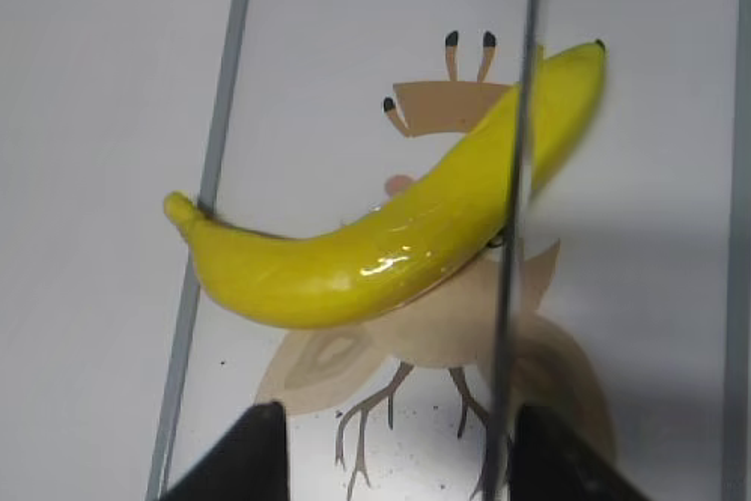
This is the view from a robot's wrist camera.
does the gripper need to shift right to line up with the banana no
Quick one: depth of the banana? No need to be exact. Estimated at 264 millimetres.
